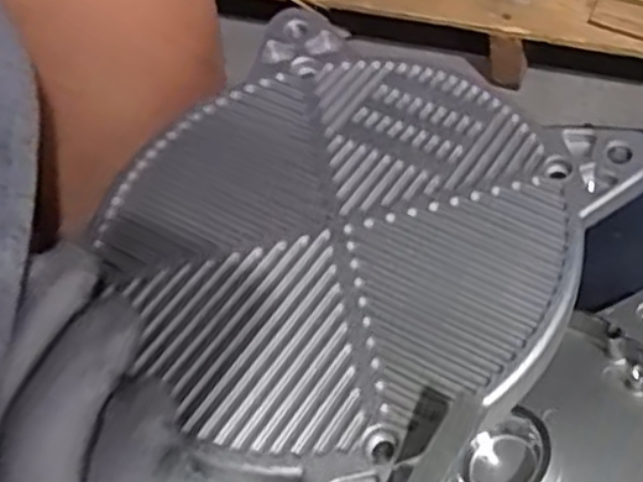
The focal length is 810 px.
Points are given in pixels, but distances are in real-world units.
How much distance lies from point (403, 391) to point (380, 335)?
0.017 metres

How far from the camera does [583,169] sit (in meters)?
0.234

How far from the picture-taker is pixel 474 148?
0.248 m

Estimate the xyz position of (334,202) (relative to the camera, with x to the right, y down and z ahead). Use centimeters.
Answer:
(0.5, -1.2, 24.8)

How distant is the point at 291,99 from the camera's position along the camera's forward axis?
277mm

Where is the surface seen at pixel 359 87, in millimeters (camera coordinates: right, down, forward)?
(13, -51, 273)

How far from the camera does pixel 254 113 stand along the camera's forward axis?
0.902ft

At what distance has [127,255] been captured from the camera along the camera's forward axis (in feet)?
0.830

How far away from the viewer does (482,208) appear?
0.772 feet

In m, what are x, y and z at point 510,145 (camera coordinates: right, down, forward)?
(0.058, -0.030, 0.246)

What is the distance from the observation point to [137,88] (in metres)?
0.320

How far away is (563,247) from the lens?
0.221m

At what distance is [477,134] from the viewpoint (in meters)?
0.251
